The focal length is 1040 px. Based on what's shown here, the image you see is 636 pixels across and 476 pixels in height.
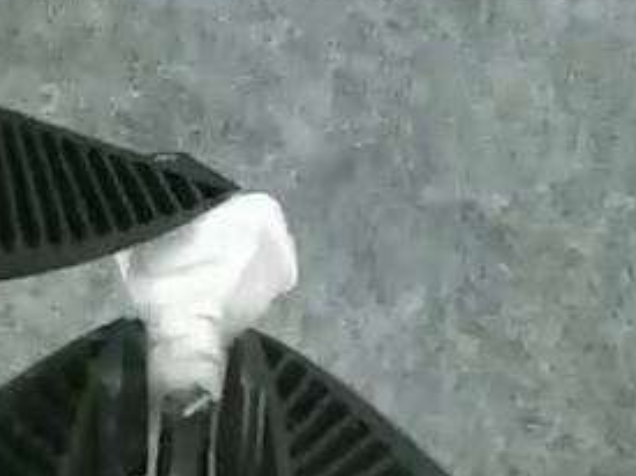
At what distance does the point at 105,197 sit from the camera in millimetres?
119

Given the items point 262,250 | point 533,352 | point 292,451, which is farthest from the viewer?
point 533,352

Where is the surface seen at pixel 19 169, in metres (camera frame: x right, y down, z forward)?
(-0.031, -0.007, 0.108)

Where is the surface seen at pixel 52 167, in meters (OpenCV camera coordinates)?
(-0.029, -0.008, 0.112)

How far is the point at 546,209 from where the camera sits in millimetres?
326

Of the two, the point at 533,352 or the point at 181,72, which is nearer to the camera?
the point at 181,72

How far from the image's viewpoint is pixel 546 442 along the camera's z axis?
32.4 cm

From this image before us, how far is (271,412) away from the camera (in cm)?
11.2

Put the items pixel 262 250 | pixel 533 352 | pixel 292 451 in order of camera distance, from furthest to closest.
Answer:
1. pixel 533 352
2. pixel 262 250
3. pixel 292 451

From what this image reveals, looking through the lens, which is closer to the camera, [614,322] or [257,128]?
[257,128]

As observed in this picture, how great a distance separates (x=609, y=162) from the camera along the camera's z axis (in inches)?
13.06

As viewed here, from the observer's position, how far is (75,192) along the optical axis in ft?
0.375

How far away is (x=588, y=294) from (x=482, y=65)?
0.078m

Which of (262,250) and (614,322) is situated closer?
(262,250)

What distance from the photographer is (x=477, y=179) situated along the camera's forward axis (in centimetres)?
32.0

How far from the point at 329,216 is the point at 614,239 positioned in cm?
9.1

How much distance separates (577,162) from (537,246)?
2.9 centimetres

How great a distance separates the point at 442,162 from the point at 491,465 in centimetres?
9.2

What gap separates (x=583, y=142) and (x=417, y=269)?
68 mm

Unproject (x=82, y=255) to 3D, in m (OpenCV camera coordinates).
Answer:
(-0.026, 0.002, 0.114)

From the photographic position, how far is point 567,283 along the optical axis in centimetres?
32.7

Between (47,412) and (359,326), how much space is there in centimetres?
20.6

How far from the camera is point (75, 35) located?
0.954 feet
